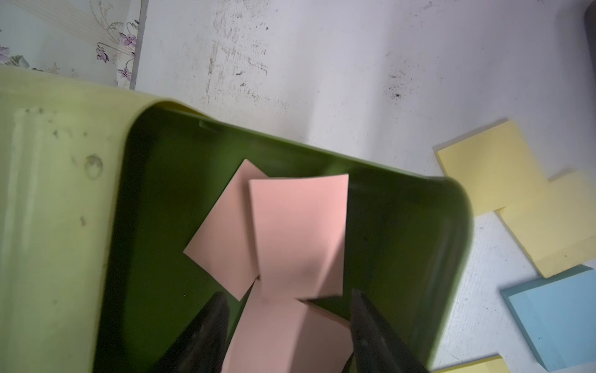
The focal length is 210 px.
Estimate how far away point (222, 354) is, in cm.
8.2
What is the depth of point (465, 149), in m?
0.231
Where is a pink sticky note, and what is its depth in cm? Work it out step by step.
Location: (288, 257)
Edge pixels: (298, 178), (305, 299)
Size in the image = √((305 - 298)² + (299 - 178)²) = 121 px
Real size ≈ 7.2 cm
Distance from the camera = focal length · real size / size in the image = 210 · 7.2 / 121 = 12.5 cm
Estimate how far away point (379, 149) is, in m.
0.259
